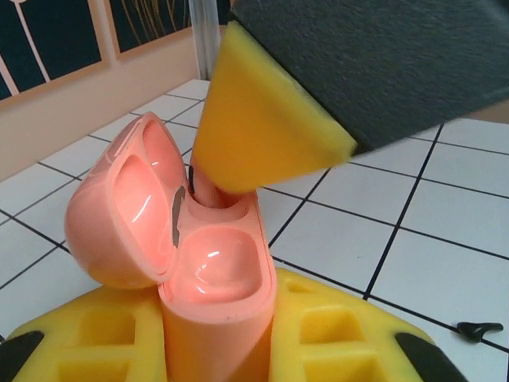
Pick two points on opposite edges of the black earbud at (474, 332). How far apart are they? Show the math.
True size: about 3.0 cm
Edge pixels: (457, 332), (497, 332)
Size in pixels = 497 - 457 = 40 px
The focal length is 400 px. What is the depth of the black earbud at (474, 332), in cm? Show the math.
Depth = focal length * true size / size in pixels = 400 * 3.0 / 40 = 30.0 cm
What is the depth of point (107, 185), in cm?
6.8
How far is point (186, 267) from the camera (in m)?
0.077
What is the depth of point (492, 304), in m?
0.312
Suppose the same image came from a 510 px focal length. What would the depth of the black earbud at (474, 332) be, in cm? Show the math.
Depth = focal length * true size / size in pixels = 510 * 3.0 / 40 = 38.2 cm
